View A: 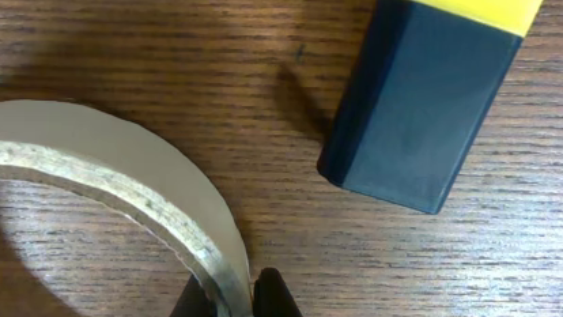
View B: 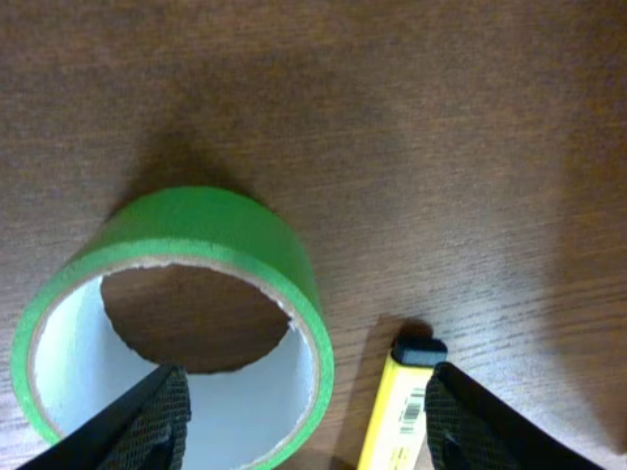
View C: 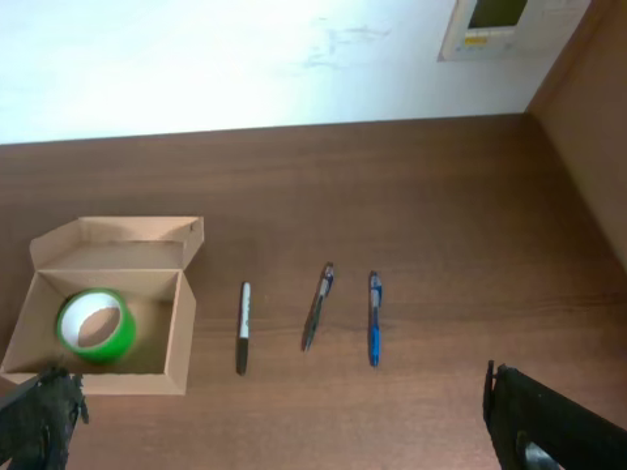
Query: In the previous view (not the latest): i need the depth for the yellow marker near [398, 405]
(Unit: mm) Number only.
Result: 181
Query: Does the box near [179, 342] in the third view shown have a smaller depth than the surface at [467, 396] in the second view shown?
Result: No.
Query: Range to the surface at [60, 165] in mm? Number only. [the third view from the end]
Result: 65
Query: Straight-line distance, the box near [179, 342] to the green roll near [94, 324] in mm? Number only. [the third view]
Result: 155
